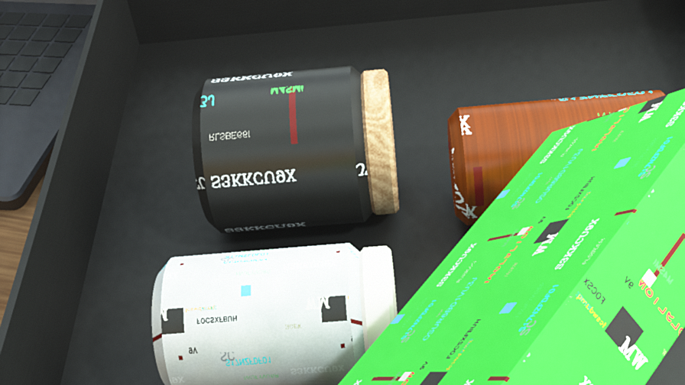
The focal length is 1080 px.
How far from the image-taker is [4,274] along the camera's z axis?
639 mm

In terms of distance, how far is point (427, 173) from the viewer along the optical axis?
0.657 metres

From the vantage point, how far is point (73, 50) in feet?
2.589

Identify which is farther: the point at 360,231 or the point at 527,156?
the point at 360,231

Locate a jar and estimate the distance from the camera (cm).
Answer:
(271,315), 49.8 cm

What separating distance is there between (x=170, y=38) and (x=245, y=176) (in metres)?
0.253

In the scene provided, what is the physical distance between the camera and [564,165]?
46.7cm

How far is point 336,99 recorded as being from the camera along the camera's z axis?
0.577m

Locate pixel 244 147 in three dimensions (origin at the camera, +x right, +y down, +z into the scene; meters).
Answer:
(-0.052, -0.024, 0.574)

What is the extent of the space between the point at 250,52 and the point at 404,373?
0.415 meters

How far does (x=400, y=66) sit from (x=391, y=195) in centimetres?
18.0

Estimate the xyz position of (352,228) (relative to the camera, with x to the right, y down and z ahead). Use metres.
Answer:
(0.006, 0.021, 0.629)

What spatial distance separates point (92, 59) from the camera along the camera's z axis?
0.672m

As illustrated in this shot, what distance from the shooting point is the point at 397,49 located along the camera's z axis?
2.485 feet

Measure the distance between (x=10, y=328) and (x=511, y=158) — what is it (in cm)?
26.8

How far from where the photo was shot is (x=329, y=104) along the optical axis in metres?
0.576

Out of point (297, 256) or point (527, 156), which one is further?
point (527, 156)

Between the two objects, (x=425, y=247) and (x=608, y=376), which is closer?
(x=608, y=376)
